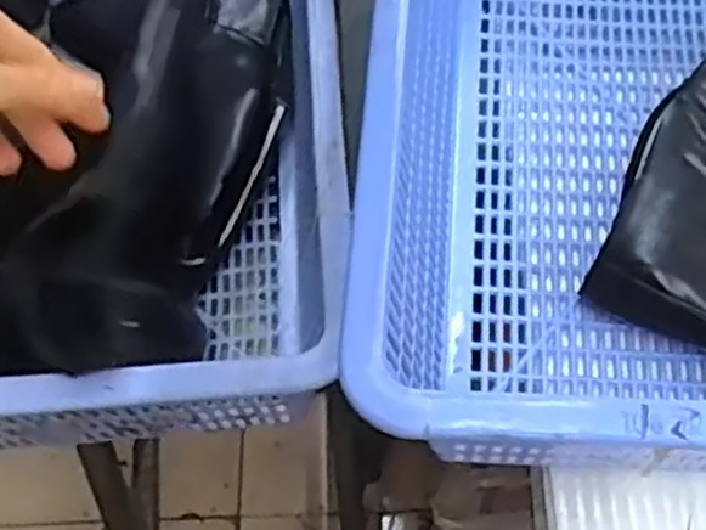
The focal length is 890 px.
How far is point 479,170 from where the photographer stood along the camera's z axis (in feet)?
1.840

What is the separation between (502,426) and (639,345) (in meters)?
0.207

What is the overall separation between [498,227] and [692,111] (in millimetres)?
133

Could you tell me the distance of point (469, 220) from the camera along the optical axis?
540 millimetres

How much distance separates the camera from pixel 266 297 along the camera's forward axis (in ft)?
2.064

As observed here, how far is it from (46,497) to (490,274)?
912 mm

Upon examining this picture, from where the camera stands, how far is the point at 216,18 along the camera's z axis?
2.220 ft

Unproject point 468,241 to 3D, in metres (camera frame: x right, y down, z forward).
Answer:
(0.070, -0.014, 0.532)

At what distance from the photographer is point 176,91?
1.824ft

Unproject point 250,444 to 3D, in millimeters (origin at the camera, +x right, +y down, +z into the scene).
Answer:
(-142, 254, 1264)

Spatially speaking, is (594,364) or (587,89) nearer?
(594,364)

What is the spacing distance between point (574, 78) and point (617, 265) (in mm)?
175

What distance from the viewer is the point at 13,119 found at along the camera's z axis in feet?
1.485

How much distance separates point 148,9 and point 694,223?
0.353m

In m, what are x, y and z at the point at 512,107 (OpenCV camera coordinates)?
(0.107, -0.105, 0.590)

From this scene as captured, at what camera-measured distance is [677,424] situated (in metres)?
0.313

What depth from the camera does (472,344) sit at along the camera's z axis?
1.627 feet

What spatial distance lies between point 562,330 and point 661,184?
0.102 metres

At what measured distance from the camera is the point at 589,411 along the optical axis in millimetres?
321
